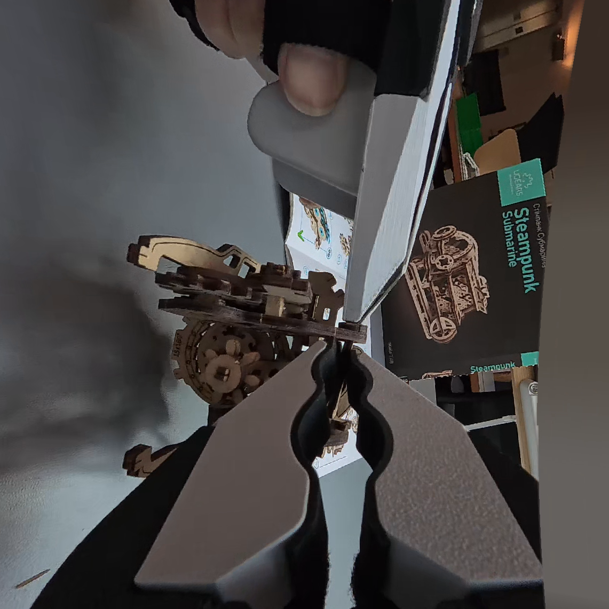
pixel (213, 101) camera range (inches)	10
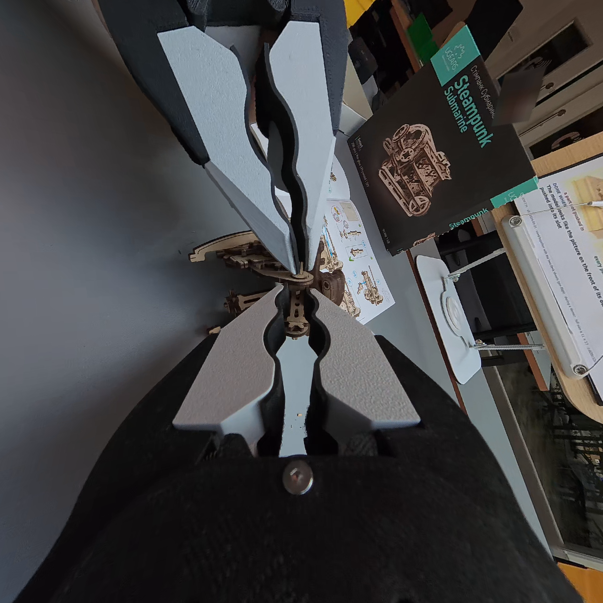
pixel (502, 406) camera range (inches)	124
